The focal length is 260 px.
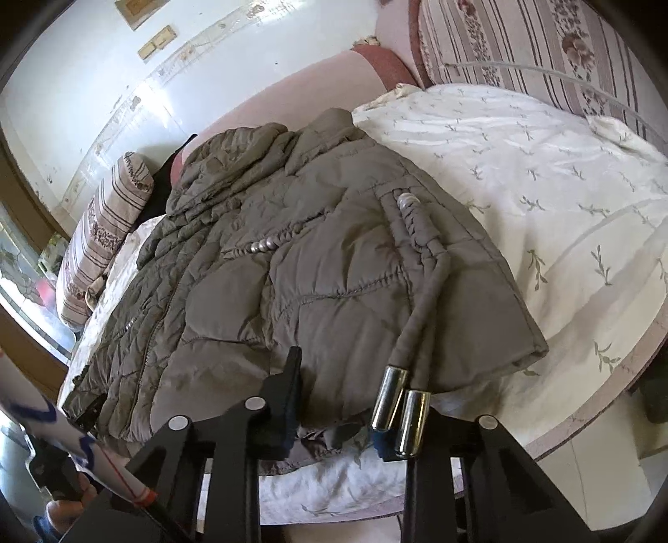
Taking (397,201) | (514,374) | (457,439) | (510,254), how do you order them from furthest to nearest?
(397,201)
(510,254)
(514,374)
(457,439)

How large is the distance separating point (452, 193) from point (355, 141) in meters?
0.159

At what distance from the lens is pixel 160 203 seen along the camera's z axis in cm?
74.8

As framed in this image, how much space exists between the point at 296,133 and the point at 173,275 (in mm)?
308

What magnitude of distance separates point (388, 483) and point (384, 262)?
0.102 meters

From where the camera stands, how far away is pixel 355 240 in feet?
0.442

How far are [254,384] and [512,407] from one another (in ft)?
0.394

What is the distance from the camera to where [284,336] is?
131 millimetres

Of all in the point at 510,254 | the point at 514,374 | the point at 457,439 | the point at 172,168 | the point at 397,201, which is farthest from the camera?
the point at 172,168

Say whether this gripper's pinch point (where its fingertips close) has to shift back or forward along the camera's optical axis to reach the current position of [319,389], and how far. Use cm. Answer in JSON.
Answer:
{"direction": "back", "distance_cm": 3.3}

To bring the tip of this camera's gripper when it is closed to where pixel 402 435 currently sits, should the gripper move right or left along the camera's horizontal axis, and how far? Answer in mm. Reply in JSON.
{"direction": "right", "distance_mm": 19}

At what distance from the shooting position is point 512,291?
80 millimetres

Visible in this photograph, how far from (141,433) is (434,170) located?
33.6 cm

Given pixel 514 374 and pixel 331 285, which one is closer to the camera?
pixel 514 374

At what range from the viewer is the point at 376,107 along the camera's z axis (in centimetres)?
52.0

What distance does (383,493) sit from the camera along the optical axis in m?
0.088

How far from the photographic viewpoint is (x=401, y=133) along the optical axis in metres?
0.327

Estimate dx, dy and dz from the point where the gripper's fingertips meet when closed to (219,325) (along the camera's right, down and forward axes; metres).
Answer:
(-0.074, -0.011, 0.029)

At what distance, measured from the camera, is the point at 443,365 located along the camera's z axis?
0.079 meters

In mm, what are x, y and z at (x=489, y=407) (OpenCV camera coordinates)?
(67, 50, 84)

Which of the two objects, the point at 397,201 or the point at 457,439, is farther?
the point at 397,201

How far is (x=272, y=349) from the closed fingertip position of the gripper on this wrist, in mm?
32

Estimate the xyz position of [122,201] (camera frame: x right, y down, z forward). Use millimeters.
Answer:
(-720, -300, 639)

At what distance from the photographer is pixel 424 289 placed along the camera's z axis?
92 mm

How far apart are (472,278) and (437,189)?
0.082 meters

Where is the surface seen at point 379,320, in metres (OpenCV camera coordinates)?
(0.019, 0.013, 0.099)

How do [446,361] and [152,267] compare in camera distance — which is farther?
[152,267]
